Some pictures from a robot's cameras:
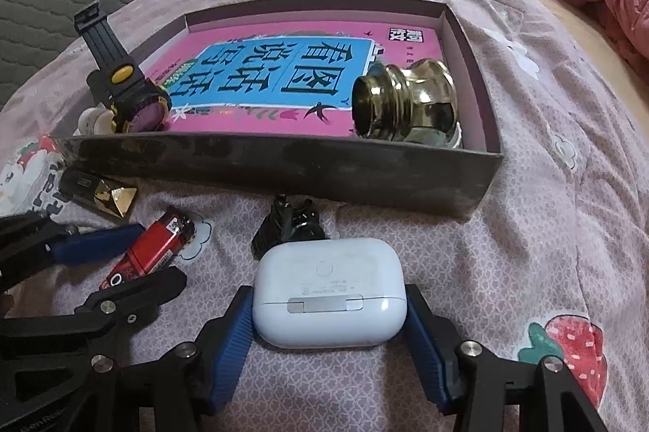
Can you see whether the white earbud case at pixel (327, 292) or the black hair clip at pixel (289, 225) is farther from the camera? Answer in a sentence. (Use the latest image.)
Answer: Out of the white earbud case at pixel (327, 292) and the black hair clip at pixel (289, 225), the one further from the camera is the black hair clip.
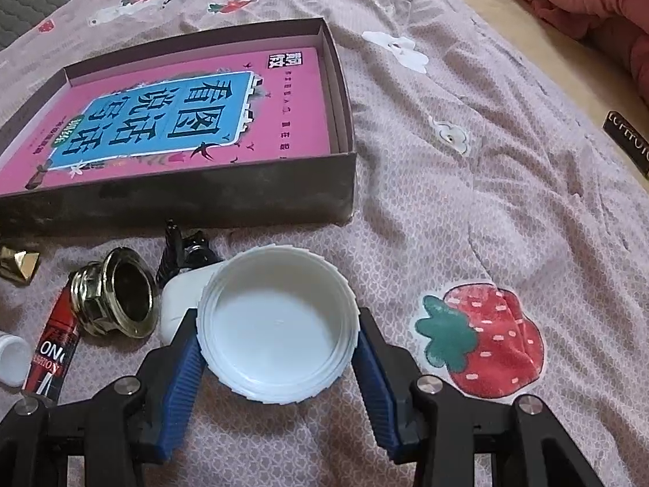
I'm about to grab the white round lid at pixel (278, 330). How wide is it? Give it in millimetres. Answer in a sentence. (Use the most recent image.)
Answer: The breadth of the white round lid at pixel (278, 330) is about 49 mm.
